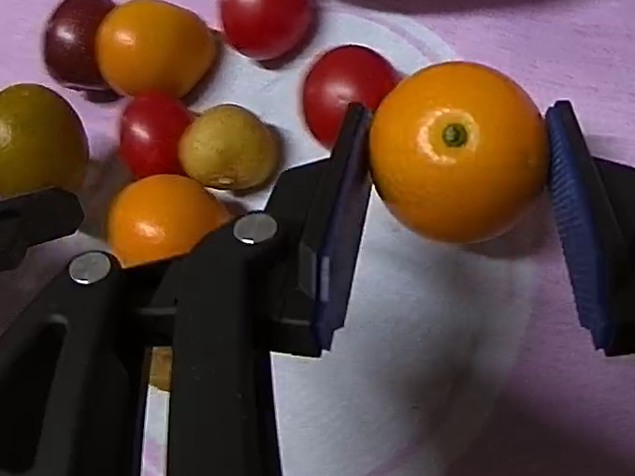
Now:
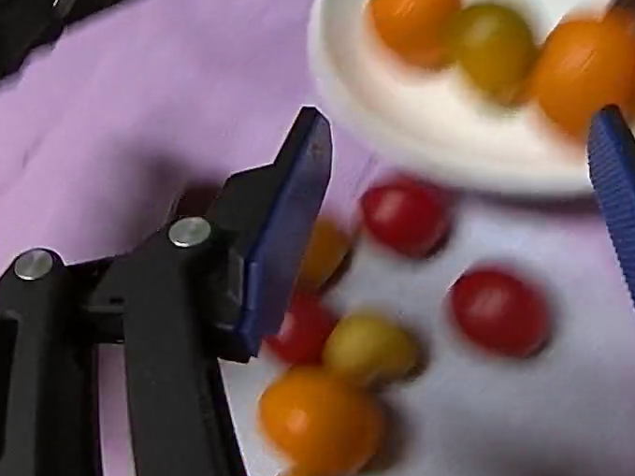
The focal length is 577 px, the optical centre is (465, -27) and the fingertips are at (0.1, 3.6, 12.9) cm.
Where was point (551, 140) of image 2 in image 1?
out of view
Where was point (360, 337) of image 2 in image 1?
[217, 133]
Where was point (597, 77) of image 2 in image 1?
out of view
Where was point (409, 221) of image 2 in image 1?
[271, 12]
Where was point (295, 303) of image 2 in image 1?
[154, 103]
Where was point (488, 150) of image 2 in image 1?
out of view
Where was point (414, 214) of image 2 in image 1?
[277, 5]
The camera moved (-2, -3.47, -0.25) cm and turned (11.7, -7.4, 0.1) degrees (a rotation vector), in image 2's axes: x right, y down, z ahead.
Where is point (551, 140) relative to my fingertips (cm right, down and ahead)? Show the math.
Same point in image 1: out of view, so can't triangulate
Depth ≈ 19.7 cm
Right of the camera ≈ 3.1 cm
Down from the camera ≈ 5.9 cm
From the fingertips = (right, down, depth) − fingertips = (3.1, 5.9, 19.7) − (0.1, 3.6, 12.9) = (3.0, 2.3, 6.8) cm
Would closing now pinch that exact spot? no
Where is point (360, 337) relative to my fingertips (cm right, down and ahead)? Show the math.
Same point in image 1: (217, 133)
Lens distortion: too large to triangulate
Depth ≈ 14.4 cm
Right of the camera ≈ -3.1 cm
Down from the camera ≈ 10.8 cm
From the fingertips = (right, down, depth) − fingertips = (-3.1, 10.8, 14.4) − (0.1, 3.6, 12.9) = (-3.2, 7.2, 1.5) cm
Would closing now pinch that exact spot? no
